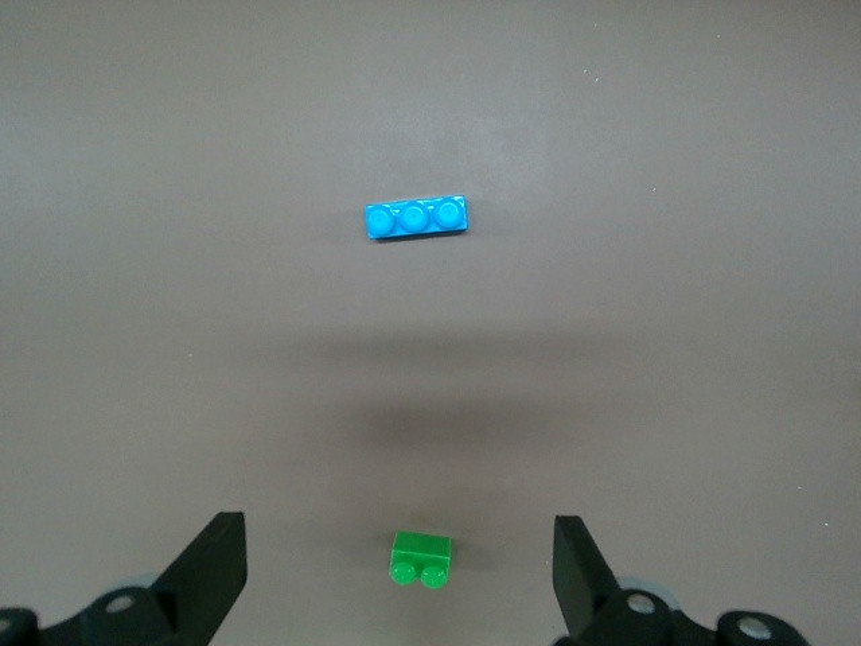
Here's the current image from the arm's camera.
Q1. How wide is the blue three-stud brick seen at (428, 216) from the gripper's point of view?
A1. 3.2 cm.

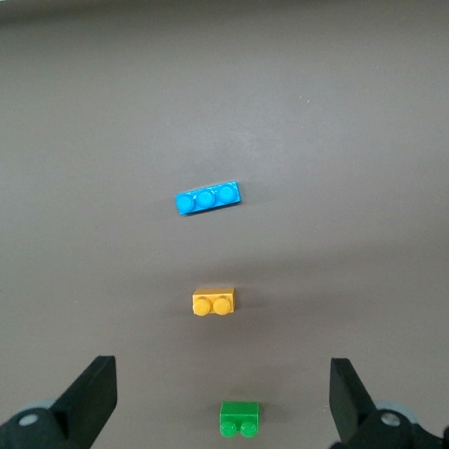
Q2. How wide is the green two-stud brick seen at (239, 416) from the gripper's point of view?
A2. 6.2 cm.

